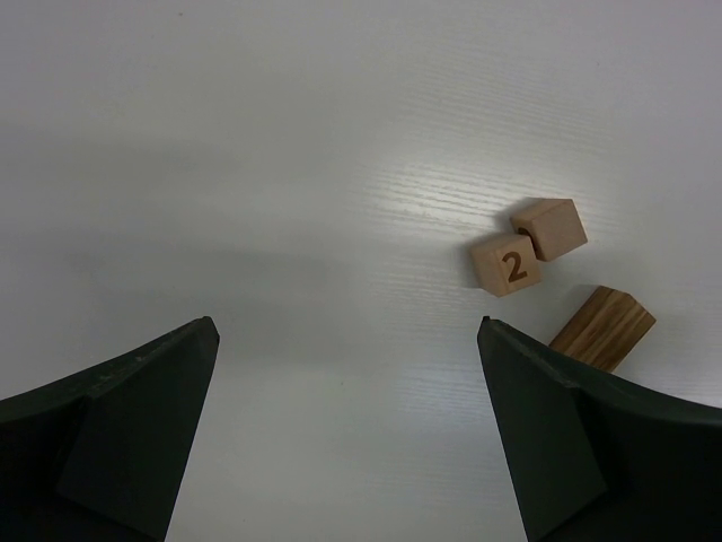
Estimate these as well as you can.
Robot, how far are your fingertips from the numbered cube at pixel (504, 260)? No need to be exact. Write numbers in words.
fifteen centimetres
